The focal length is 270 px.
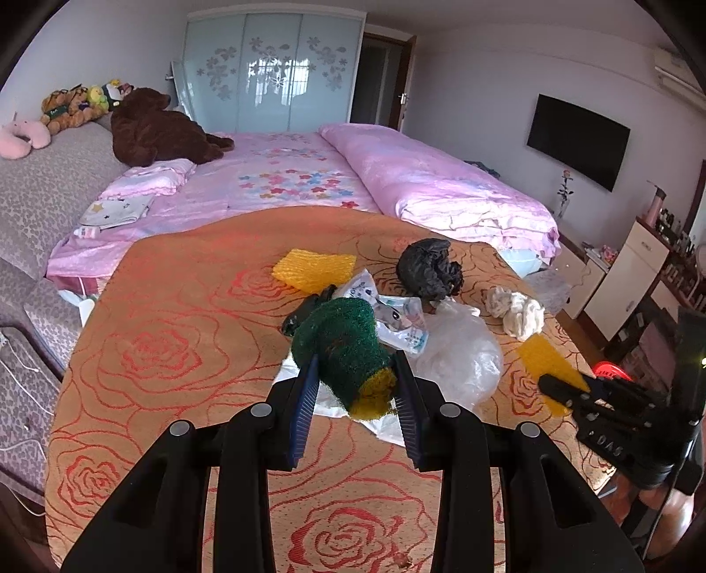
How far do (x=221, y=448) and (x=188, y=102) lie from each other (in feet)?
12.513

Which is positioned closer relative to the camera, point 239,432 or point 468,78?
point 239,432

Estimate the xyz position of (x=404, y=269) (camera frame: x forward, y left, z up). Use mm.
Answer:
(284, -55, 26)

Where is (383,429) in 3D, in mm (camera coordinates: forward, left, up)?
(174, -21, -96)

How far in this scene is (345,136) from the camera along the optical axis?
132.6cm

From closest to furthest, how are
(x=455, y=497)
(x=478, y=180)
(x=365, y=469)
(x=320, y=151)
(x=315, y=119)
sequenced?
(x=455, y=497), (x=365, y=469), (x=478, y=180), (x=320, y=151), (x=315, y=119)

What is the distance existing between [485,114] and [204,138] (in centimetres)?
261.7

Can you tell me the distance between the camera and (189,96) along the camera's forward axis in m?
2.213

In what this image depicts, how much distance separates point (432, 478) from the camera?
15.6 centimetres

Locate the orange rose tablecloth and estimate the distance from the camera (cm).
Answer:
(177,353), 19.6 cm

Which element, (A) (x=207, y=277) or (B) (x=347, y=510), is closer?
(B) (x=347, y=510)

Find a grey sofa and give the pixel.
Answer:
(40, 190)

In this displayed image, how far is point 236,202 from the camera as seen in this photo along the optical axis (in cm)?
75.9

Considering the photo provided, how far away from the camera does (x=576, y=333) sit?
47.78 inches

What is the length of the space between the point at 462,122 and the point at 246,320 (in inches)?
130.07

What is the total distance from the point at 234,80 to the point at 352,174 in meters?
2.817

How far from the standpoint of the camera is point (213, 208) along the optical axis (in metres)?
0.718

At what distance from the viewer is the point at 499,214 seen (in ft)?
2.558

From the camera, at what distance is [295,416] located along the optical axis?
2.94 inches
